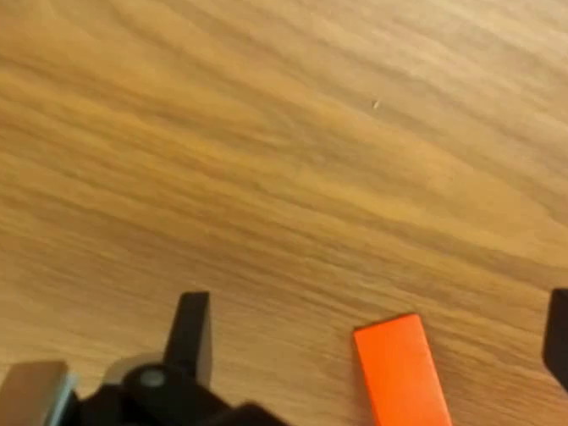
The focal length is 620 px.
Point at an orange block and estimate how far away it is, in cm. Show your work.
Location: (406, 388)
Edge pixels: (368, 400), (439, 380)
Apparent size = √((439 - 368)² + (400 - 380)²) = 74 px
True size ≈ 3.3 cm
Distance = focal length × true size / apparent size = 620 × 3.3 / 74 = 27.6 cm
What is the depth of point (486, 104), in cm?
25.0
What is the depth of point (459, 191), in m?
0.261
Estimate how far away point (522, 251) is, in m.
0.273
